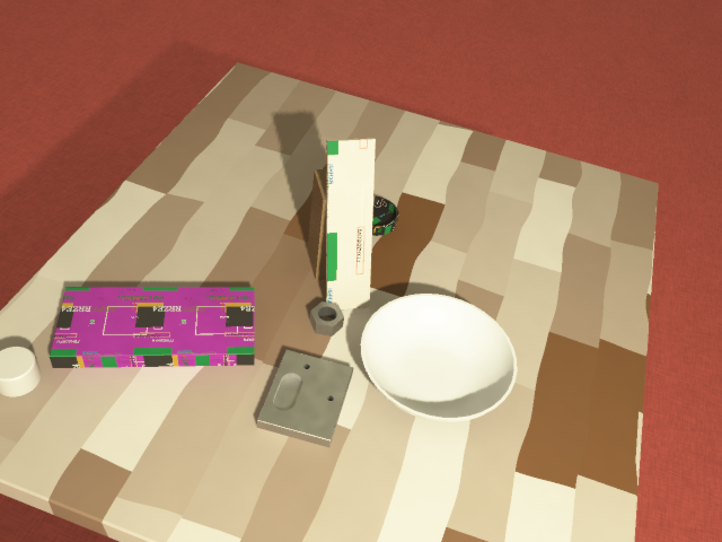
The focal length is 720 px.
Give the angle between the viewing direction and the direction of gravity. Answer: 44°
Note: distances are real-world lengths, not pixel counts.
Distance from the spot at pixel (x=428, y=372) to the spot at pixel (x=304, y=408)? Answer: 0.14 meters
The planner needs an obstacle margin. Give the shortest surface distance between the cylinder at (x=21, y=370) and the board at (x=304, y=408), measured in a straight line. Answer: 0.22 meters
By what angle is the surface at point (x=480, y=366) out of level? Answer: 31°
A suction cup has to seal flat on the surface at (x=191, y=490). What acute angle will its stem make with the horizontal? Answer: 90°
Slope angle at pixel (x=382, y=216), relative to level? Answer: 0°
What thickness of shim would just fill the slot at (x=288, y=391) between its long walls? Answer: 0.02 meters
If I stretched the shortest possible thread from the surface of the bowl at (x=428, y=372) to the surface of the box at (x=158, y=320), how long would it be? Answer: 0.11 meters
